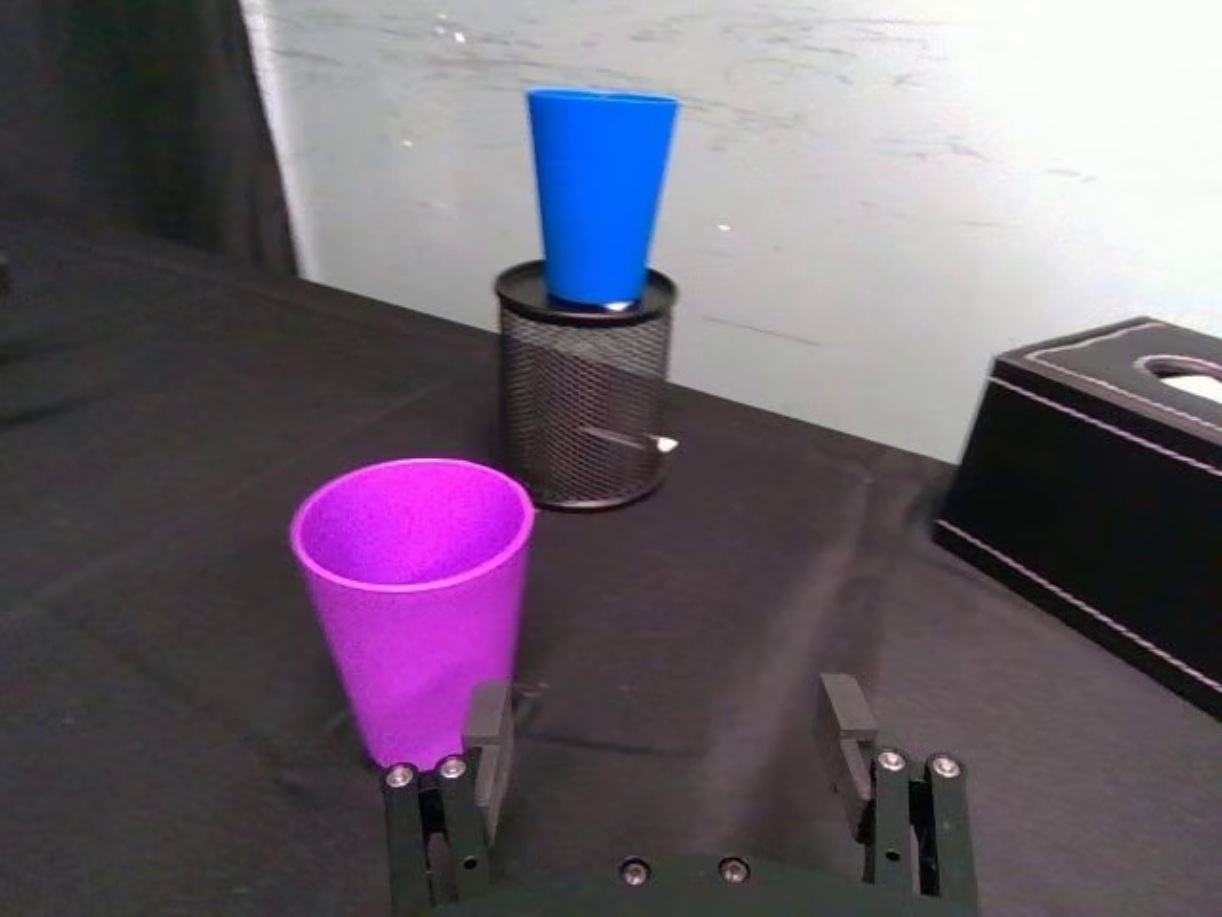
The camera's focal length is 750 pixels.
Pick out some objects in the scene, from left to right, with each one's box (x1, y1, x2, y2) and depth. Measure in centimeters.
- purple cup: [290, 458, 535, 768]; 23.9 cm
- black mesh container: [495, 262, 678, 510]; 32.8 cm
- blue cup: [527, 88, 678, 306]; 29.2 cm
- black tissue box: [934, 319, 1222, 716]; 28.7 cm

